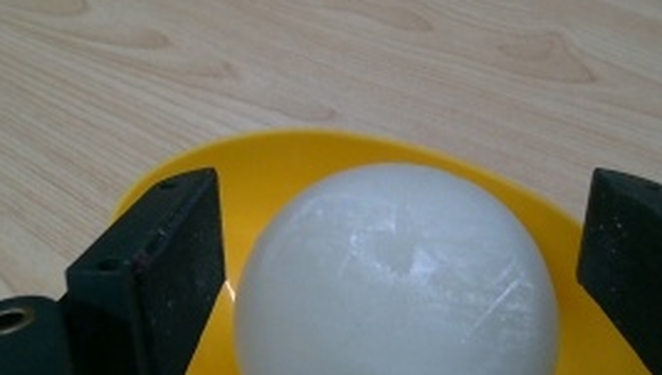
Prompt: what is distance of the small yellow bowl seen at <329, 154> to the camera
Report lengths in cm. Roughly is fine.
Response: In camera coordinates, the small yellow bowl seen at <329, 154> has a depth of 14 centimetres.

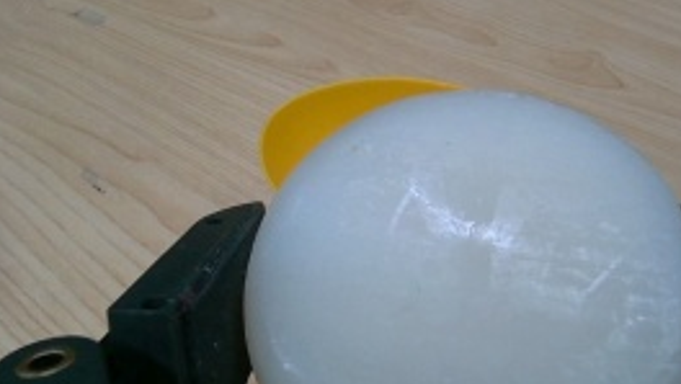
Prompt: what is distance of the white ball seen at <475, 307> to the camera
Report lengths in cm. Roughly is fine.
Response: In camera coordinates, the white ball seen at <475, 307> has a depth of 7 centimetres.

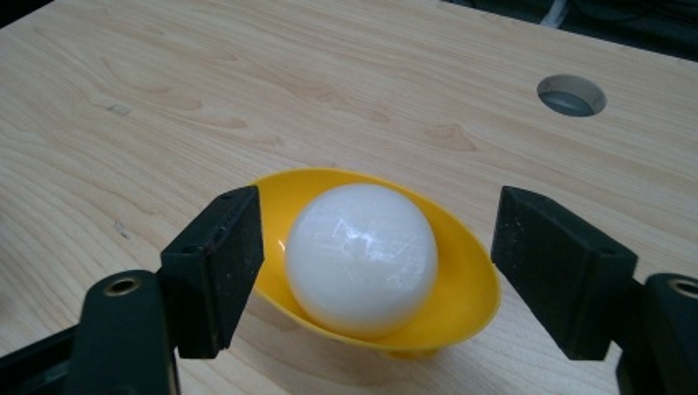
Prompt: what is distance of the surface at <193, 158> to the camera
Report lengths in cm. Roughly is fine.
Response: In camera coordinates, the surface at <193, 158> has a depth of 27 centimetres.

